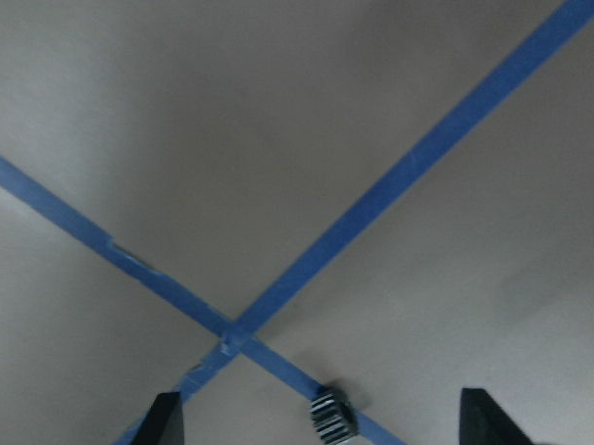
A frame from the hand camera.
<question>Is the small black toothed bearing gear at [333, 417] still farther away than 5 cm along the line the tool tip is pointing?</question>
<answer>No</answer>
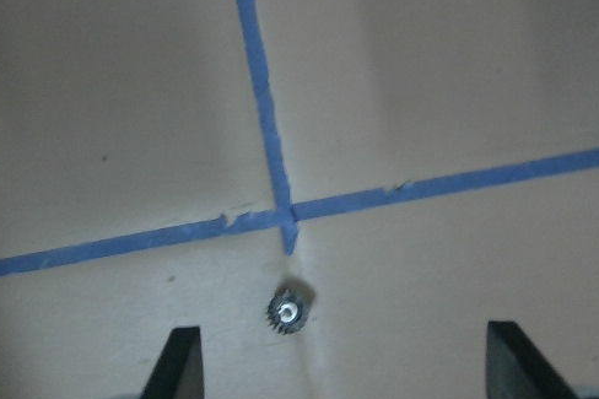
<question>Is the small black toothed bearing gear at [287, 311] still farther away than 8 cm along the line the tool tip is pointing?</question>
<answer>Yes</answer>
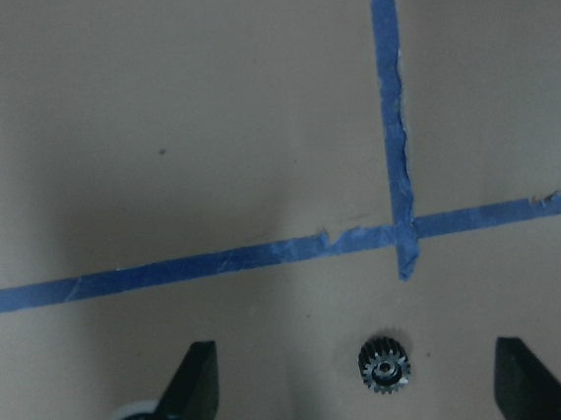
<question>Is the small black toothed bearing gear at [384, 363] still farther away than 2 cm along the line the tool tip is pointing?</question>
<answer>Yes</answer>
